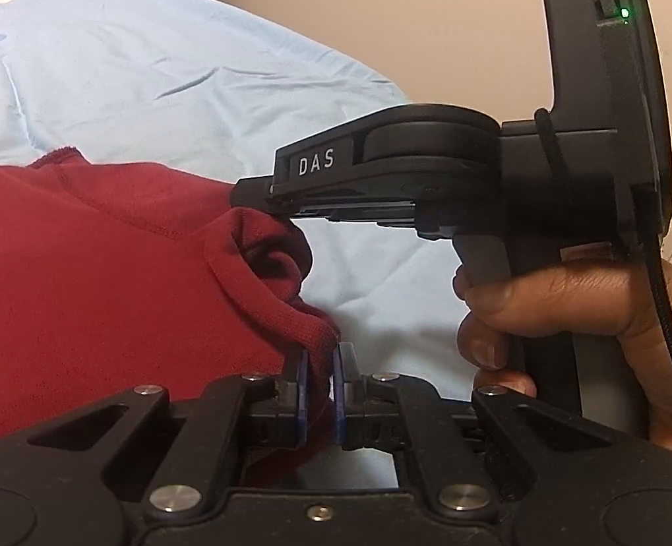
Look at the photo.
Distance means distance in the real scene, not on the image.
range the spot at pixel <266, 153> to the spot at pixel <385, 343> = 21.6 centimeters
depth reading for the spot at pixel <365, 5> = 166.9 centimeters
the spot at pixel <638, 163> depth from viewpoint = 11.2 centimeters
closer: the spot at pixel <532, 33> or the spot at pixel <266, 153> = The spot at pixel <266, 153>
depth at the spot at pixel <215, 107> = 47.6 centimeters
range to the spot at pixel <385, 343> = 27.9 centimeters
